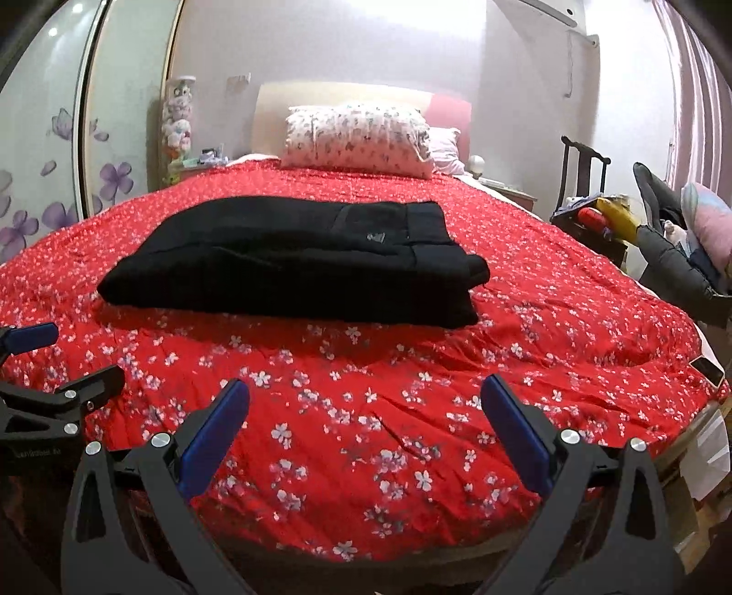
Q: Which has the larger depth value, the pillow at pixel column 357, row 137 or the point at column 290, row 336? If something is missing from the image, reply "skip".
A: pillow at pixel column 357, row 137
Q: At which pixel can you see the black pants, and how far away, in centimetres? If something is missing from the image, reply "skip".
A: column 298, row 256, 17.0 cm
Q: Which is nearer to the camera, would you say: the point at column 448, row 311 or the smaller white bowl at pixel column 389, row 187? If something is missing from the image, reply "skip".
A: skip
